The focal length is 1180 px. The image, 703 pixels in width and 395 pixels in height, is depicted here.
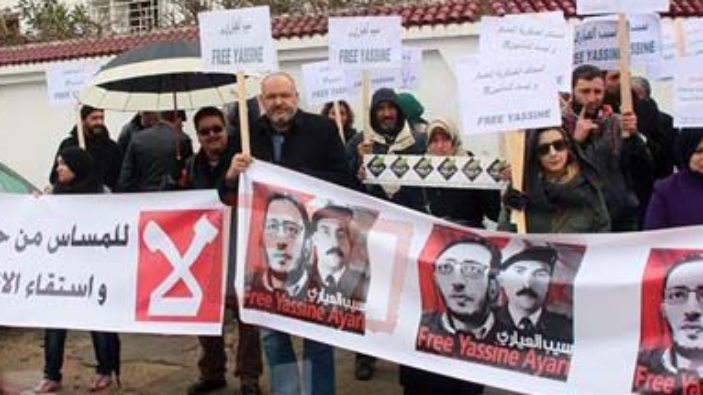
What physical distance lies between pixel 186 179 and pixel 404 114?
5.65 feet

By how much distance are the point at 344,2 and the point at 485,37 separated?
32.7ft

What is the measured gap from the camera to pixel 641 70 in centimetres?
848

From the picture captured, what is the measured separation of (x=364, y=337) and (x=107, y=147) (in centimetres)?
397

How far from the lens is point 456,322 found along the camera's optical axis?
5619 mm

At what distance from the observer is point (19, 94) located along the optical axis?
56.2 feet

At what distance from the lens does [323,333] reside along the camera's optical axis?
20.0 feet

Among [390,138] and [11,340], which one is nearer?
[390,138]

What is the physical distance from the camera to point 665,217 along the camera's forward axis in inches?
216

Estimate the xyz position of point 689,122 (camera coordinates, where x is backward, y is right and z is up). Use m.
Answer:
(-5.45, 1.55, 0.34)

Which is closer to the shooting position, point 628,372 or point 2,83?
point 628,372

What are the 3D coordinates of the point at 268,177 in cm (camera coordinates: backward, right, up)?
(-630, -44, 11)

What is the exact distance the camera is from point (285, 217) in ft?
20.5

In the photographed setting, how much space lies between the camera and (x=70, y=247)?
6879mm

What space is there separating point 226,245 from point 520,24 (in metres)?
2.11

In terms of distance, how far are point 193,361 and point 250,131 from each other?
6.99 ft

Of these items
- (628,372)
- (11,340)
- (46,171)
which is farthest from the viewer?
(46,171)

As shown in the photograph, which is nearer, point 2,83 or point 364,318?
point 364,318

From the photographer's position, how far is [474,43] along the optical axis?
1201 cm

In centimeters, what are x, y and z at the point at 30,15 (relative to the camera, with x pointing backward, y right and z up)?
(-2172, -594, 336)

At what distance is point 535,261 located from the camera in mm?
5403

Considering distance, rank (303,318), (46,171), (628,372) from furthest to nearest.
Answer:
(46,171) → (303,318) → (628,372)

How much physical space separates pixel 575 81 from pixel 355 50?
166 centimetres
